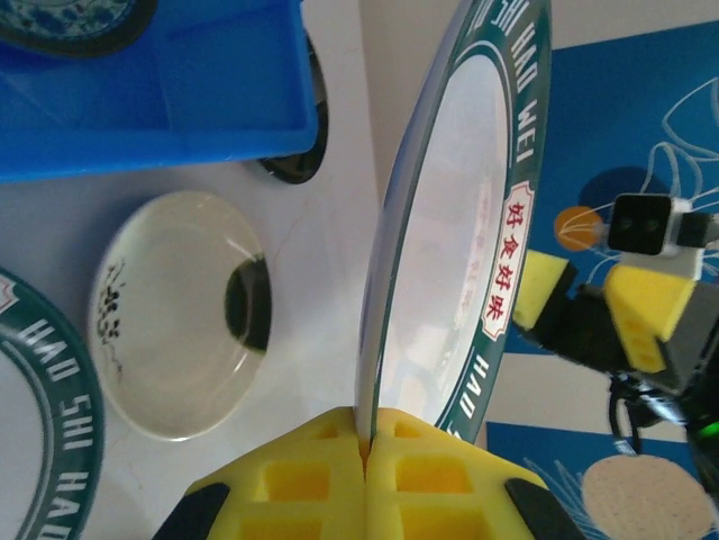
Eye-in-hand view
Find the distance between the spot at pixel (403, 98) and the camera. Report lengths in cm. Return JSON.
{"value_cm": 62.1}

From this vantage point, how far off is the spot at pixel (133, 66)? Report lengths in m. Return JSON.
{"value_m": 0.244}

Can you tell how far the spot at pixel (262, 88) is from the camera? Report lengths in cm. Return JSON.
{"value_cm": 24.2}

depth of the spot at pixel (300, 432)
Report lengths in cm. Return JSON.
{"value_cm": 8.0}

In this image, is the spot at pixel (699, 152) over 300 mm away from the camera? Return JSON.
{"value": true}

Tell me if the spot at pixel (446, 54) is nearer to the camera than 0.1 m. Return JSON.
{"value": true}

